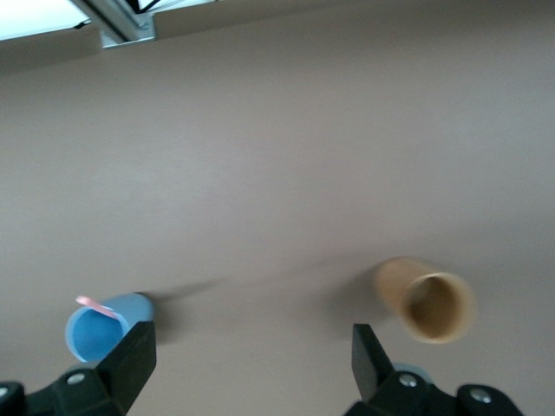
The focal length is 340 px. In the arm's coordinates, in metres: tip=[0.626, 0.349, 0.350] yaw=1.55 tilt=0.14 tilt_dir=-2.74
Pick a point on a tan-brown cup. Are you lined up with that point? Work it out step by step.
Tan-brown cup: at (432, 299)
Going straight down, the gripper lands at: (284, 250)
Error right in the image ≈ 0.212 m
Error up in the image ≈ -0.069 m
Image right, in the arm's axes = (cos(yaw), sin(yaw)) = (cos(1.55), sin(1.55)) = (0.021, 1.000)
Image up, in the arm's axes = (-sin(yaw), cos(yaw)) = (-1.000, 0.021)
Move = error right * image right + error up * image up = 0.212 * (0.021, 1.000) + (-0.069) * (-1.000, 0.021) = (0.073, 0.211) m
Goal = tip + move = (0.626, 0.349) + (0.073, 0.211) = (0.699, 0.560) m
Length of the move = sqrt(0.073^2 + 0.211^2) = 0.223 m
Lined up (within 0.02 m)? 0.223 >= 0.02, so no
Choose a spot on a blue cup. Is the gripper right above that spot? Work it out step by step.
Blue cup: at (93, 333)
Going straight down, the gripper lands at: (284, 250)
Error right in the image ≈ -0.267 m
Error up in the image ≈ -0.108 m
Image right, in the arm's axes = (cos(yaw), sin(yaw)) = (cos(1.55), sin(1.55)) = (0.021, 1.000)
Image up, in the arm's axes = (-sin(yaw), cos(yaw)) = (-1.000, 0.021)
Move = error right * image right + error up * image up = -0.267 * (0.021, 1.000) + (-0.108) * (-1.000, 0.021) = (0.102, -0.269) m
Goal = tip + move = (0.626, 0.349) + (0.102, -0.269) = (0.728, 0.080) m
Length of the move = sqrt(0.102^2 + (-0.269)^2) = 0.288 m
Lined up (within 0.02 m)? 0.288 >= 0.02, so no
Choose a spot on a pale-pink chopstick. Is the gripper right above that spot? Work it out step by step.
Pale-pink chopstick: at (83, 301)
Going straight down, the gripper lands at: (284, 250)
Error right in the image ≈ -0.259 m
Error up in the image ≈ -0.054 m
Image right, in the arm's axes = (cos(yaw), sin(yaw)) = (cos(1.55), sin(1.55)) = (0.021, 1.000)
Image up, in the arm's axes = (-sin(yaw), cos(yaw)) = (-1.000, 0.021)
Move = error right * image right + error up * image up = -0.259 * (0.021, 1.000) + (-0.054) * (-1.000, 0.021) = (0.049, -0.260) m
Goal = tip + move = (0.626, 0.349) + (0.049, -0.260) = (0.675, 0.089) m
Length of the move = sqrt(0.049^2 + (-0.260)^2) = 0.265 m
Lined up (within 0.02 m)? 0.265 >= 0.02, so no
